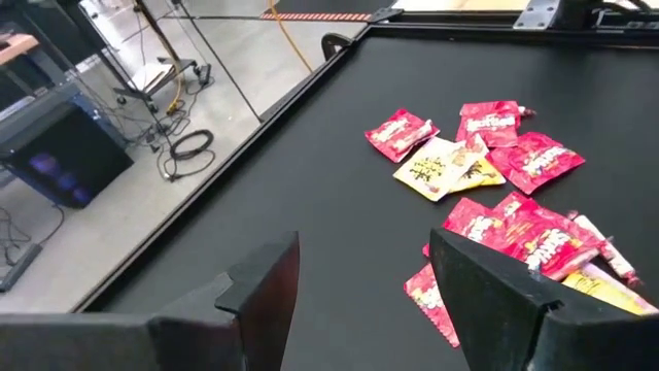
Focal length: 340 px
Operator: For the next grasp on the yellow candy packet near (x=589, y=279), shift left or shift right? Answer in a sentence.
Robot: Measured against the claw, the yellow candy packet near (x=589, y=279) lies right.
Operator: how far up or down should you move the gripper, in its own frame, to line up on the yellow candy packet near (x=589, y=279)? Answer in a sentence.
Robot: The gripper's vertical error to the yellow candy packet near (x=589, y=279), expressed in its own frame, is 0.114 m down.
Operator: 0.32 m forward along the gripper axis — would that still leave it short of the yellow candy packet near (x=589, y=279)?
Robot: No.
